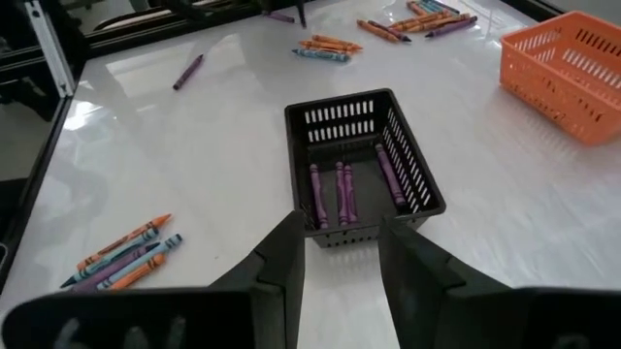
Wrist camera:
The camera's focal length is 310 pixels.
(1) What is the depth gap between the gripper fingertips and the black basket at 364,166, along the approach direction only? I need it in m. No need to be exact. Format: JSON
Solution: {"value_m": 0.22}
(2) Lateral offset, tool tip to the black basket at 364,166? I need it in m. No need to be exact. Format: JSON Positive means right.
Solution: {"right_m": 0.04}
